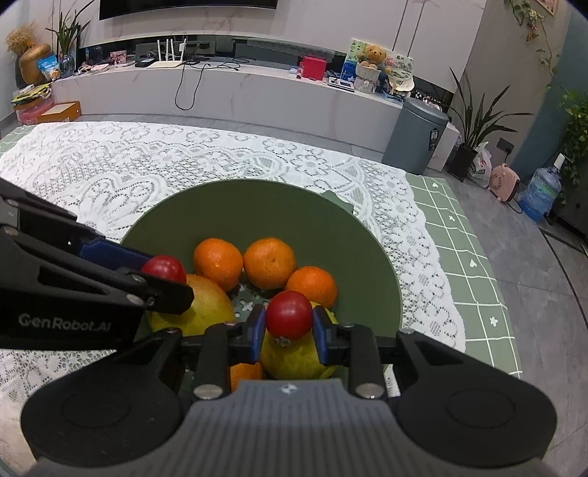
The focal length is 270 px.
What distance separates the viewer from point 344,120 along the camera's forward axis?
137.0cm

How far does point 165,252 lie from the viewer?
208mm

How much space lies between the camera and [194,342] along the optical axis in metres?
0.092

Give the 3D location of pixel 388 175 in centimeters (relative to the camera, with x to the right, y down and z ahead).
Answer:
(17.5, -12.6, 45.3)

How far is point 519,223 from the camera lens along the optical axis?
4.475ft

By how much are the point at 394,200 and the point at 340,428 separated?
1.333 feet

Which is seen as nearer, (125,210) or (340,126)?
(125,210)

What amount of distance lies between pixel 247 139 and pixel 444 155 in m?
1.445

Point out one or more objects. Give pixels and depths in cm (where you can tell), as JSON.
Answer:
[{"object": "white lace-covered table", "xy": [110, 165]}, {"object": "wide dark green bowl", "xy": [265, 209], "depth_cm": 24.2}]

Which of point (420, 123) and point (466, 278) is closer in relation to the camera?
point (466, 278)

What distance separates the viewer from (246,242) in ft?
0.836

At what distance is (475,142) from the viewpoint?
1.363m

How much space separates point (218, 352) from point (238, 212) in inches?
6.90

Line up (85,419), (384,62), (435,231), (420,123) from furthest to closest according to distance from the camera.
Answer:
(384,62)
(420,123)
(435,231)
(85,419)

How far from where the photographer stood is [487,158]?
1.436 meters

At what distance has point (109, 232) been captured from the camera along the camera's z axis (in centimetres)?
26.5

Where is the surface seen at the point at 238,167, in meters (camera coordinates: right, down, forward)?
(-0.074, -0.116, 0.386)

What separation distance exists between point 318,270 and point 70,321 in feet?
0.617
